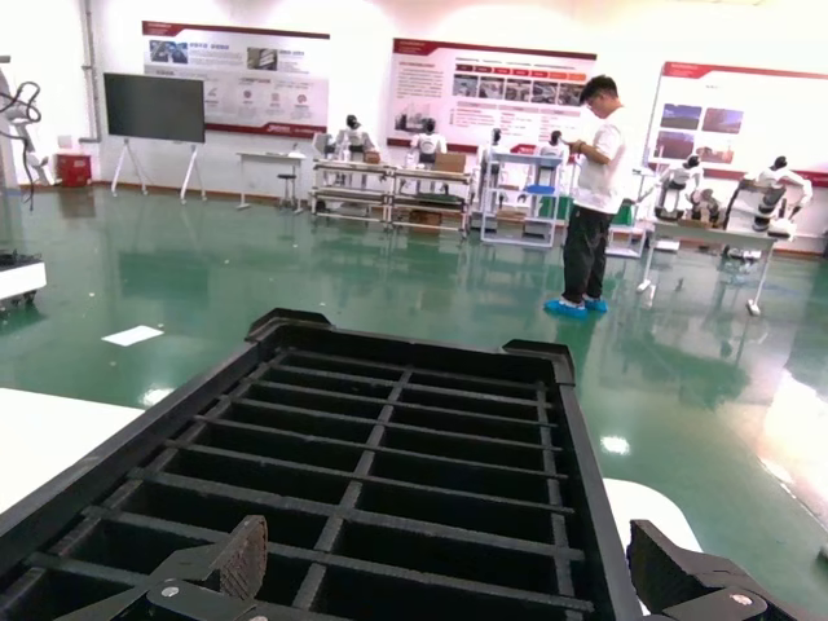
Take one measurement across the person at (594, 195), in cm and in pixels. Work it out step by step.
Actual span ≈ 159.6 cm
Edge pixels: (577, 316), (611, 78)
Apparent span = √((611 − 577)² + (316 − 78)²) = 240 px
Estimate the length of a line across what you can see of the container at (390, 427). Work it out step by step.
Actual span ≈ 34.3 cm
Edge pixels: (78, 465), (597, 465)
Apparent span = 597 − 78 = 519 px
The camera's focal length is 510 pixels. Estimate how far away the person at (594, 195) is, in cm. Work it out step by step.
Distance = focal length × actual span / apparent span = 510 × 159.6 / 240 = 339.1 cm
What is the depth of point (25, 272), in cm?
282.9
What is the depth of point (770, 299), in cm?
470.4
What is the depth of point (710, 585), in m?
0.11
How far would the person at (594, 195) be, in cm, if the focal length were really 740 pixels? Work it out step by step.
Distance = focal length × actual span / apparent span = 740 × 159.6 / 240 = 492.1 cm
